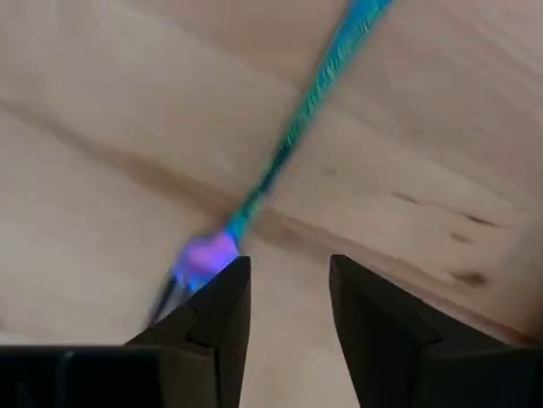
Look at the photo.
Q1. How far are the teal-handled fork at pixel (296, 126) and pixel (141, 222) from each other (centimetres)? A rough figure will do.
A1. About 7 cm, straight-line.

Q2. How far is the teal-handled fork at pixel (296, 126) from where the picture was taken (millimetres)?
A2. The teal-handled fork at pixel (296, 126) sits about 128 mm away.

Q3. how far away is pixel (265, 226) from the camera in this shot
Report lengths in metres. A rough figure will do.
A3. The camera is 0.14 m from pixel (265, 226).

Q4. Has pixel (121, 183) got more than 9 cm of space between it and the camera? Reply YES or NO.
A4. YES

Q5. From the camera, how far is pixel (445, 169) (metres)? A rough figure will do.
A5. It's 0.14 m away.

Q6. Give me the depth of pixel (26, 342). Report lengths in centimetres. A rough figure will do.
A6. Its depth is about 15 cm.

